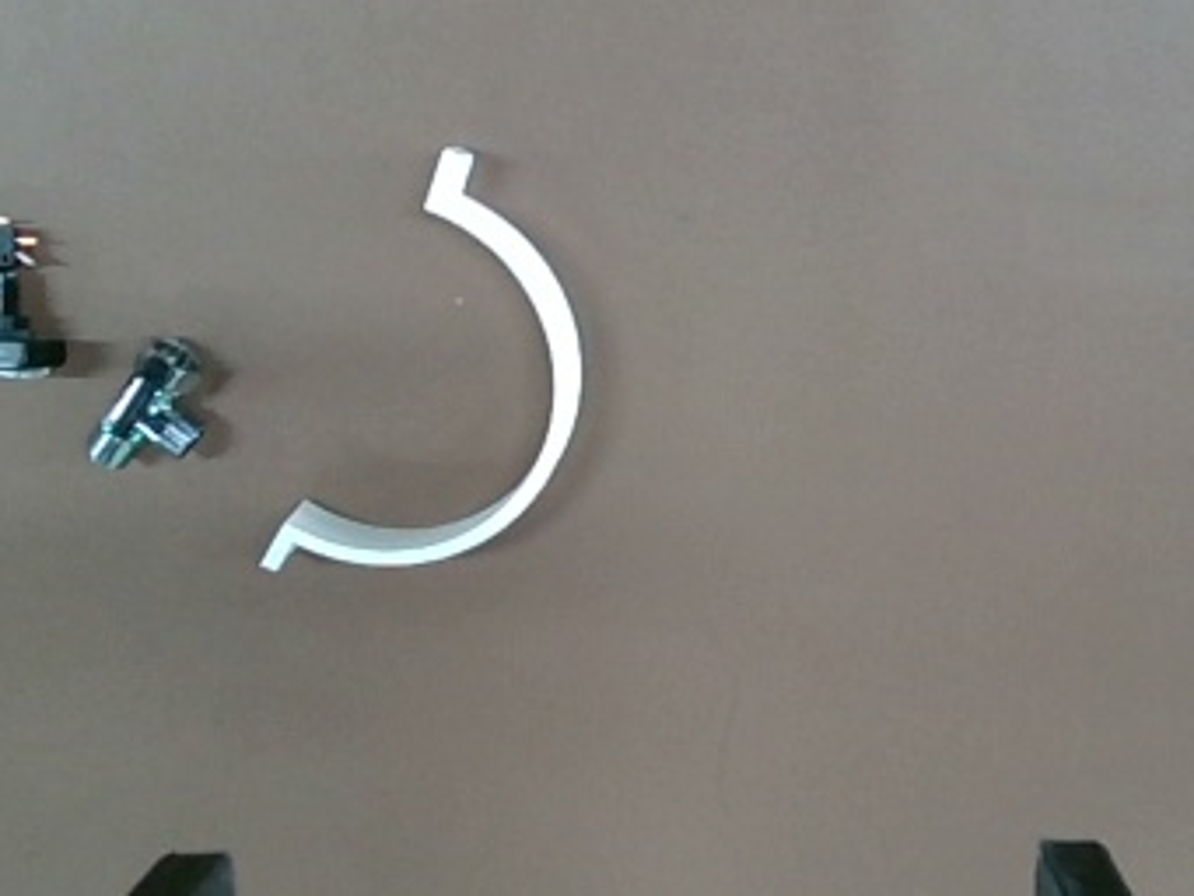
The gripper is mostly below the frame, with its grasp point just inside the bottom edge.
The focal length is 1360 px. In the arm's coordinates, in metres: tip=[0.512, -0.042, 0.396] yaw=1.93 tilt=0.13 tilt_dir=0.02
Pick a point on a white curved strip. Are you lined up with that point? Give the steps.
White curved strip: at (565, 379)
Going straight down, the gripper lands at: (746, 306)
Gap right in the picture ≈ -0.075 m
Gap up in the picture ≈ -0.029 m
Picture right, in the arm's axes = (cos(yaw), sin(yaw)) = (cos(1.93), sin(1.93)) = (-0.352, 0.936)
Picture up, in the arm's axes = (-sin(yaw), cos(yaw)) = (-0.936, -0.352)
Move = gap right * picture right + gap up * picture up = -0.075 * (-0.352, 0.936) + (-0.029) * (-0.936, -0.352) = (0.054, -0.060) m
Goal = tip + move = (0.512, -0.042) + (0.054, -0.060) = (0.566, -0.102) m
Distance to move = sqrt(0.054^2 + (-0.060)^2) = 0.081 m
Lined up (within 0.02 m)? 0.081 >= 0.02, so no
